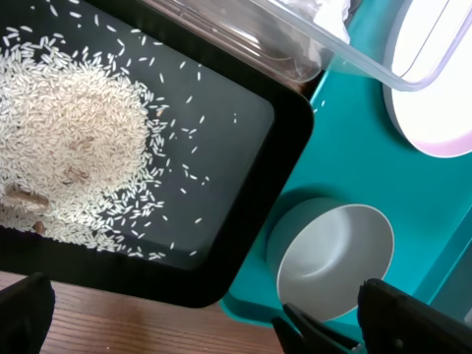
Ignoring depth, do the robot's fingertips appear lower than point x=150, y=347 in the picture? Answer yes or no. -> No.
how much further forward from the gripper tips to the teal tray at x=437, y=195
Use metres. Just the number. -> 0.246
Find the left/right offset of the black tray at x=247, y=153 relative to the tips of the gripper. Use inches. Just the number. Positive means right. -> +1.3
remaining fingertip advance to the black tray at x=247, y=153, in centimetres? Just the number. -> 18.3
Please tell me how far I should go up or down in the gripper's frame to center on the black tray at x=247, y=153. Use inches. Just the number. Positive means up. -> -1.2
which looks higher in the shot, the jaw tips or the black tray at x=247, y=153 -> The black tray at x=247, y=153.
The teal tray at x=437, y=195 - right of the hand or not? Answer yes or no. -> Yes.
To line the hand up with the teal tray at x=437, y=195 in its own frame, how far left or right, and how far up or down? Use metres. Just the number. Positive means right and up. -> [+0.262, -0.105]
